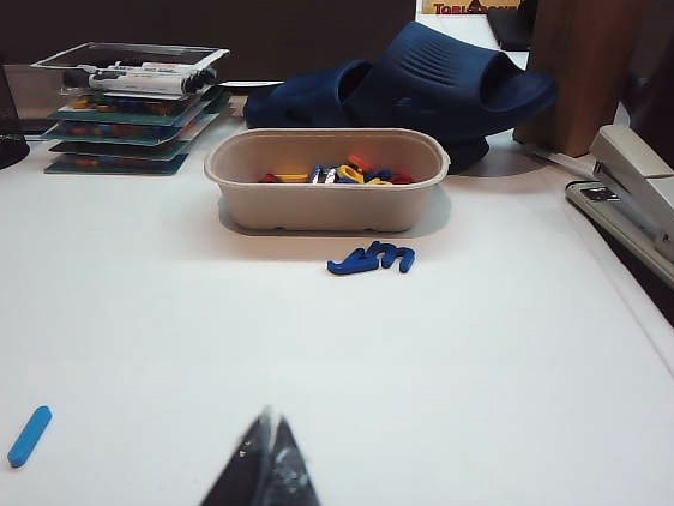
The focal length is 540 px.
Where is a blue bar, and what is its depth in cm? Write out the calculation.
Pixel: (31, 435)
Edge pixels: (11, 467), (47, 405)
Size in pixels = √((47 - 11)² + (467 - 405)²) = 72 px
True size ≈ 3.3 cm
Depth = focal length × true size / size in pixels = 540 × 3.3 / 72 = 24.8 cm
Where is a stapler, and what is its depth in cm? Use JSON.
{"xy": [645, 204], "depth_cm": 38.5}
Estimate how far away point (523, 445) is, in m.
0.261
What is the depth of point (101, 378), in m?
0.302
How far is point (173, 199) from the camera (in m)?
0.481
